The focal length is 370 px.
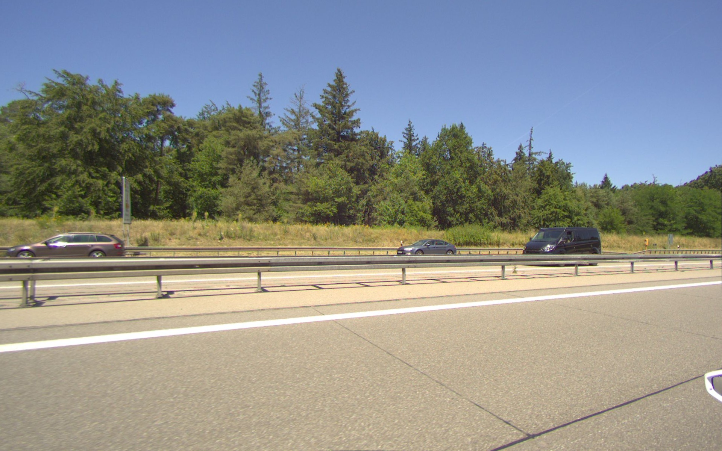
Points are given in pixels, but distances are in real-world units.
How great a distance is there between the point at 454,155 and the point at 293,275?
171 ft

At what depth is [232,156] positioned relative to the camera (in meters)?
44.5

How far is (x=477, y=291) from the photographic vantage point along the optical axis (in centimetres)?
873

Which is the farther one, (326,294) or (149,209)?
(149,209)

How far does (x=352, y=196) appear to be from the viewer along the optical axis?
144 feet

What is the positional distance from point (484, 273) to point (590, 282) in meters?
3.04

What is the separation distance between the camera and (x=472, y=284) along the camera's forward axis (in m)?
9.83

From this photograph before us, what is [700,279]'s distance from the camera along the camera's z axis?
12634 millimetres

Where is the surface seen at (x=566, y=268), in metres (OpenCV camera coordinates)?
(8.41, 1.61, 15.37)

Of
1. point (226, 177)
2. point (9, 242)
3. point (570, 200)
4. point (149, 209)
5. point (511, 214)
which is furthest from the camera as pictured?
point (570, 200)

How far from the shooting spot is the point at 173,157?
4143 centimetres

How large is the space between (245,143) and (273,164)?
1077cm

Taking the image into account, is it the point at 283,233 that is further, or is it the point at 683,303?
the point at 283,233

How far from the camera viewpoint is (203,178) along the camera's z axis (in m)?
45.3

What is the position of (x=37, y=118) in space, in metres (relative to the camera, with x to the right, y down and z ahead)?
(-30.28, -9.82, 34.33)

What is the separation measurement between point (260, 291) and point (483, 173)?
55.3 meters

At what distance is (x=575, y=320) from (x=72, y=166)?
132 ft

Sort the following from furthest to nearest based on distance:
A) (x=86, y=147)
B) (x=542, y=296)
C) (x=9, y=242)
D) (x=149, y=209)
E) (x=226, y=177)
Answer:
(x=226, y=177) → (x=149, y=209) → (x=86, y=147) → (x=9, y=242) → (x=542, y=296)

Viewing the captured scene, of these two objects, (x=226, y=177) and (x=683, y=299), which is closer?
(x=683, y=299)

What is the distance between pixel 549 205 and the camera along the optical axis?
216 feet

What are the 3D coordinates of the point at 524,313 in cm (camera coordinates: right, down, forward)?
(289, 147, 666)

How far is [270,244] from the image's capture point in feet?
86.5

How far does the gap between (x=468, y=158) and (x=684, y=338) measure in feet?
179
